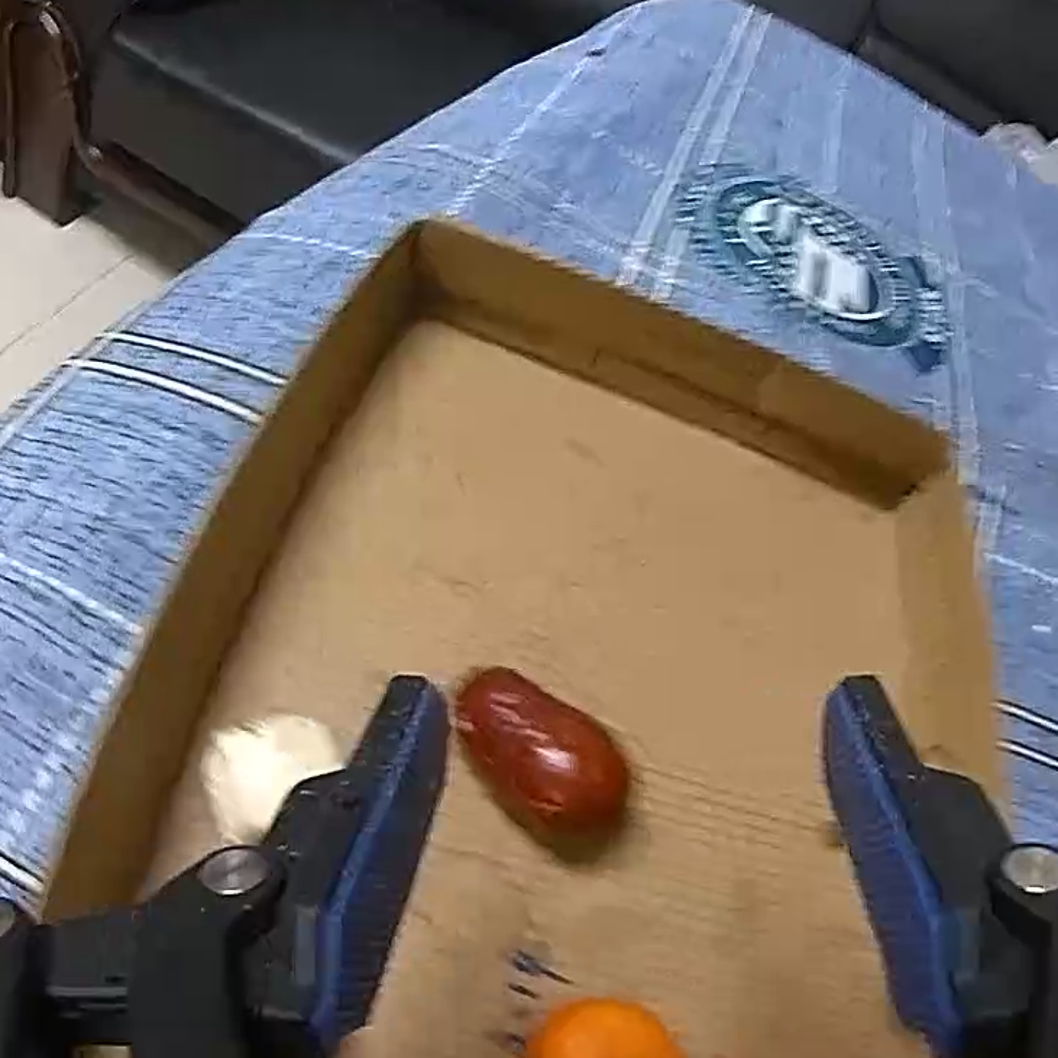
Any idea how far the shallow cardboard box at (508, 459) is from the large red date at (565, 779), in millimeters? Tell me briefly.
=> The shallow cardboard box at (508, 459) and the large red date at (565, 779) are 112 mm apart.
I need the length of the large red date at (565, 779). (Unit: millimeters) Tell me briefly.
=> At full length, the large red date at (565, 779) measures close to 46 mm.
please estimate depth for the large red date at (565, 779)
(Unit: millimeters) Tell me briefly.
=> The large red date at (565, 779) sits 181 mm from the camera.
